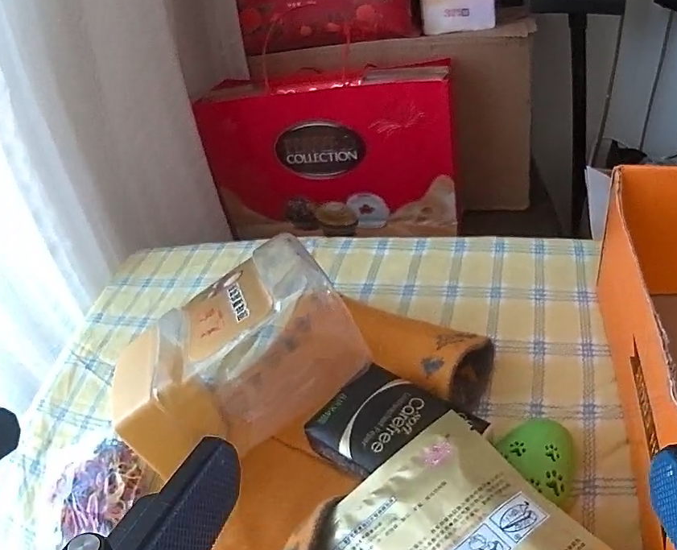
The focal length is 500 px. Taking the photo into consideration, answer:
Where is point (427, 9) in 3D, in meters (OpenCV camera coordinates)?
(0.100, -0.347, 0.572)

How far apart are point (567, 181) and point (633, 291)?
30.63 inches

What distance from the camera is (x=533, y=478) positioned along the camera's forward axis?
0.610ft

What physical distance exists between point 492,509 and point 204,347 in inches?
5.52

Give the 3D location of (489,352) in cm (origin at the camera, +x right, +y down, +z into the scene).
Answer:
(8.2, 4.2, 26.0)

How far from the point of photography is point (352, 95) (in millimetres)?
533

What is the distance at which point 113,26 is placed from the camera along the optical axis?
1.337ft

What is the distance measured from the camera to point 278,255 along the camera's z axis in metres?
0.248

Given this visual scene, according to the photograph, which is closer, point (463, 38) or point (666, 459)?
point (666, 459)

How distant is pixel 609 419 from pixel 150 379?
9.09 inches

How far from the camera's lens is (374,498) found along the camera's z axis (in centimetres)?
19.1

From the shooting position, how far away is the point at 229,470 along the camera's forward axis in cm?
10.3

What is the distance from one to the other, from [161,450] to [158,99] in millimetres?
380

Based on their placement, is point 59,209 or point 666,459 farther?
point 59,209

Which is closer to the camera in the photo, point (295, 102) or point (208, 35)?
point (295, 102)

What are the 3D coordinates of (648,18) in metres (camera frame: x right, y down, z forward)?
(0.532, -0.484, 0.683)

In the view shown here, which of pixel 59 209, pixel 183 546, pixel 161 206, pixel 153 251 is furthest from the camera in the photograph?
pixel 161 206

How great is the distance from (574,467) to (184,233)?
480 mm

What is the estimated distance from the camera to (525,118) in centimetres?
58.6

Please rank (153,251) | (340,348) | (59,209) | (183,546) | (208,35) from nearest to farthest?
(183,546) → (340,348) → (59,209) → (153,251) → (208,35)

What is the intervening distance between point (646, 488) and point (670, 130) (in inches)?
34.96

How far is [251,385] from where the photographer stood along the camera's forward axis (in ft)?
0.719

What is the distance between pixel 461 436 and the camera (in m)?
0.196
